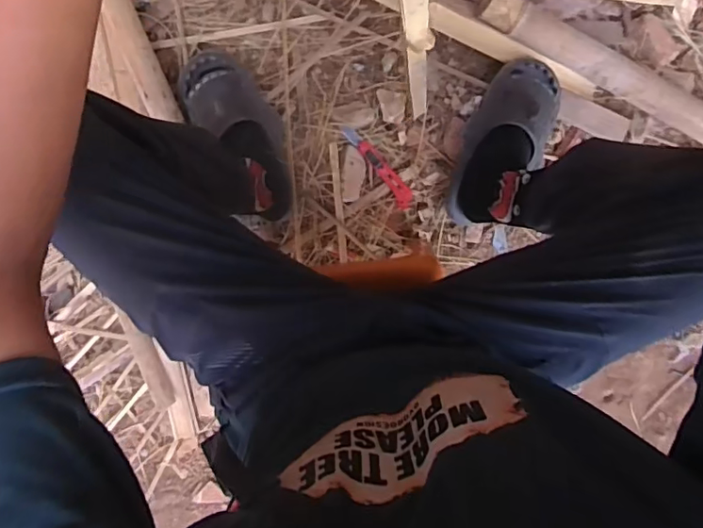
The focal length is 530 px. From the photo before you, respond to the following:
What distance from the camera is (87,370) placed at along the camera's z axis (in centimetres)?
92.7

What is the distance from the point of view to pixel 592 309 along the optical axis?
0.535 meters

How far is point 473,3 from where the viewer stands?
871mm

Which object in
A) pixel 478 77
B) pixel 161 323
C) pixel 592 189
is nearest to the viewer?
pixel 161 323

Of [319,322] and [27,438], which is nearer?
[27,438]

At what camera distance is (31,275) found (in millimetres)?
334

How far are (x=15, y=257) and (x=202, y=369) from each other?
1.026ft

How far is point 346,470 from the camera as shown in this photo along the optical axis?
1.193ft

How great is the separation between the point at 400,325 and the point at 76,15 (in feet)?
1.391

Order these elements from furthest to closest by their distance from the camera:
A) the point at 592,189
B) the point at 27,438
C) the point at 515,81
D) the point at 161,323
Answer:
1. the point at 515,81
2. the point at 592,189
3. the point at 161,323
4. the point at 27,438

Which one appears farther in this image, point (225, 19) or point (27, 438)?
point (225, 19)

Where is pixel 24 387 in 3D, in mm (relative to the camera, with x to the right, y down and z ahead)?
(-172, 65, 281)

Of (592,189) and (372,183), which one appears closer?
(592,189)

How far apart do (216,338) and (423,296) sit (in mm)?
232

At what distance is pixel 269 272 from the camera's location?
569mm

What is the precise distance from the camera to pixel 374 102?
36.57 inches

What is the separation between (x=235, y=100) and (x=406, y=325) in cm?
47.4

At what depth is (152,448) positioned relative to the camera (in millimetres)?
995

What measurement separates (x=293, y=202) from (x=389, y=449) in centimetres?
58.6

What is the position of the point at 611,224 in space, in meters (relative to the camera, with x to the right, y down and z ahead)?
(0.282, -0.042, 0.579)

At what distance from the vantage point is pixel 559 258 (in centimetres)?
59.0

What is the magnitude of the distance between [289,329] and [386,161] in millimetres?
461

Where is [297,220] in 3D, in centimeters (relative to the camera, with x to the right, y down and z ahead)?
(-9.5, -7.7, 93.7)
